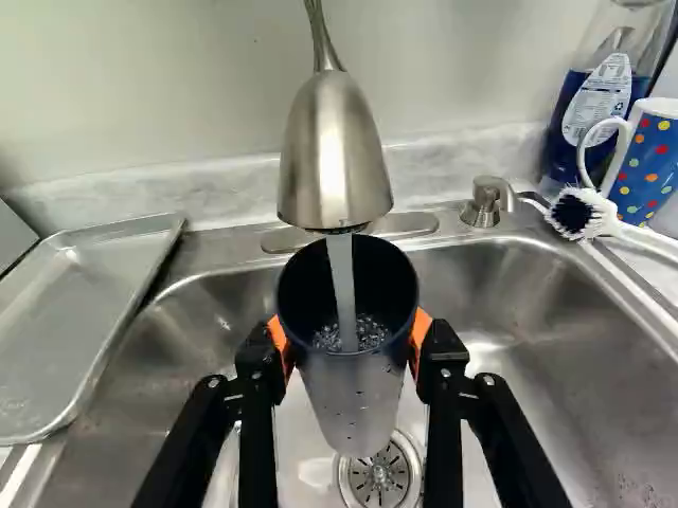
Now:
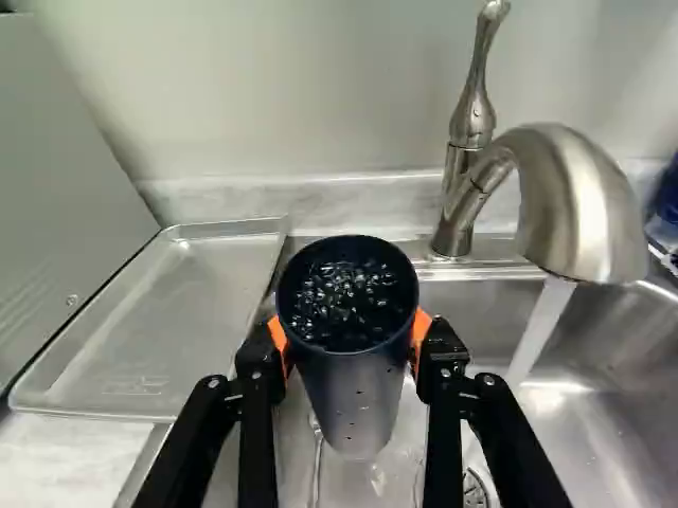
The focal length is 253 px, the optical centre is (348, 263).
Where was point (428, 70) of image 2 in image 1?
[296, 40]
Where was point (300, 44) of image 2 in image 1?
[150, 19]
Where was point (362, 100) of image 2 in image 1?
[235, 75]
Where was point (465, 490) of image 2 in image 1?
[387, 461]
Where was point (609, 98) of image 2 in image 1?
[483, 60]
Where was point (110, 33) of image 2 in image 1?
out of view
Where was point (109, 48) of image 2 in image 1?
out of view
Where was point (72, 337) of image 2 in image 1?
out of view
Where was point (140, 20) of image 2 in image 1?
out of view
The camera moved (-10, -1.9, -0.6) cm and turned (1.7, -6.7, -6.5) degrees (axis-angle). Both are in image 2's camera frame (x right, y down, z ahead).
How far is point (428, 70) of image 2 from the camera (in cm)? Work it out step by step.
In image 1: (296, 40)
Lens distortion: small
Without the rotation = (296, 40) rotated by (-1.7, 6.7, 6.5) degrees = (351, 53)
Parallax in x = 351 - 428 = -77 px
Pixels from centre = 351 - 348 = 3 px
Depth = (focal length * move right - pixels from centre * move ahead) / parallax = (253 * (-10) - 3 * (-0.6)) / (-77) = (-2530 - (-1.8)) / (-77) = -2528.2 / (-77) = 32.8 cm
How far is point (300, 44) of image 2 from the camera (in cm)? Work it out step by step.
In image 1: (150, 19)
Lens distortion: too large to triangulate
Estimated depth ≈ 31.8 cm
